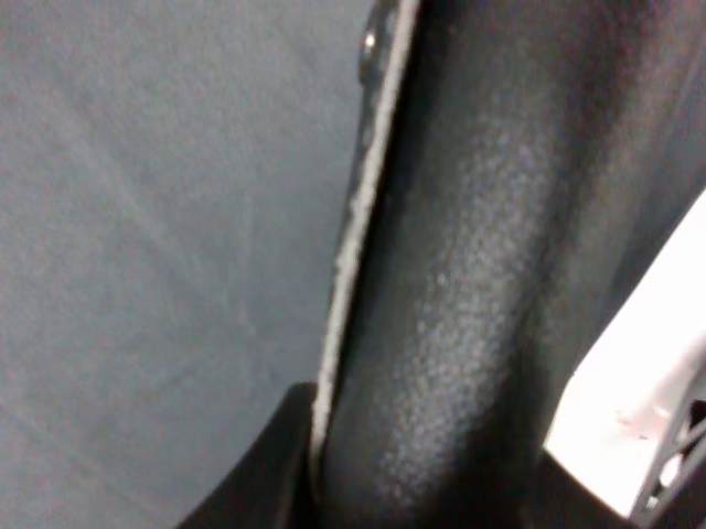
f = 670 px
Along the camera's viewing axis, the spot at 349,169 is 30.5 cm out.
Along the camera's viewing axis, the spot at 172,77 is 29.1 cm out.
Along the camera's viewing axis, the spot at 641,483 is 33.9 cm out.
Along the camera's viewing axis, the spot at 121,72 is 28.8 cm out.
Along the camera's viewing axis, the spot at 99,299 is 30.1 cm out.
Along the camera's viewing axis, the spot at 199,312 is 30.6 cm out.
